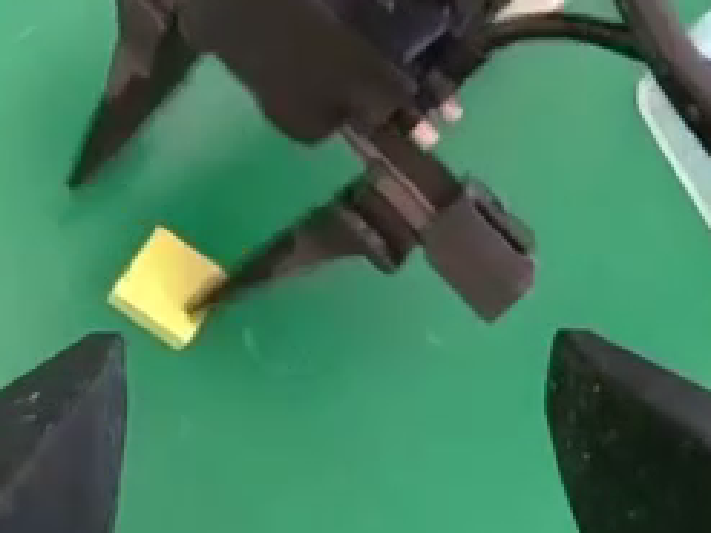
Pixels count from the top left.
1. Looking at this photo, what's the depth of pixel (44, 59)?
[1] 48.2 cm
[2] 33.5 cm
[2]
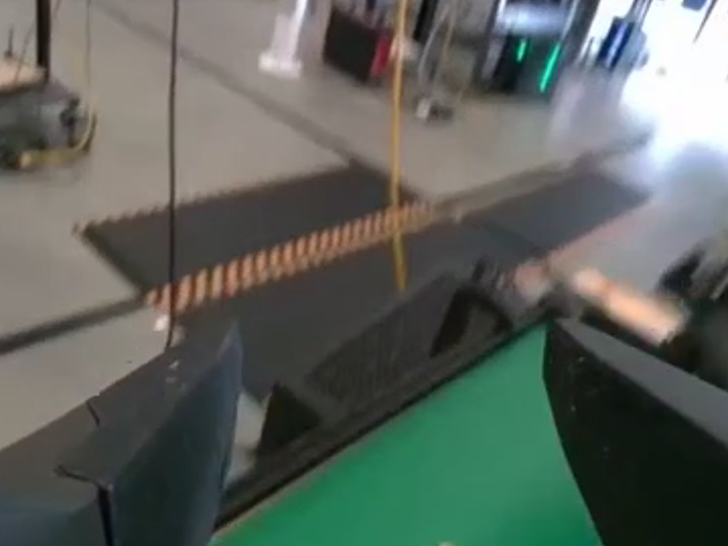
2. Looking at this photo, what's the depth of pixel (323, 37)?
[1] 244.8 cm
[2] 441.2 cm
[2]
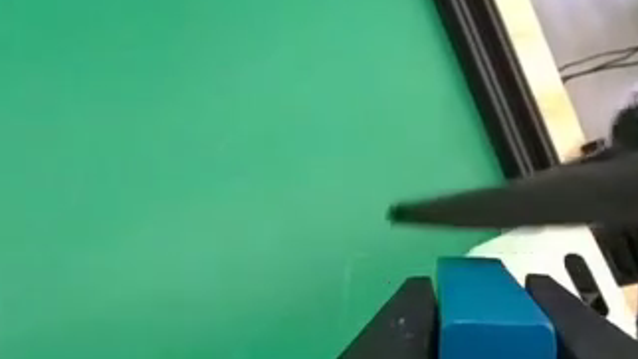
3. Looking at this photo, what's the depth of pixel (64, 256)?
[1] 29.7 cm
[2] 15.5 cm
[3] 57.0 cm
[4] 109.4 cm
[1]
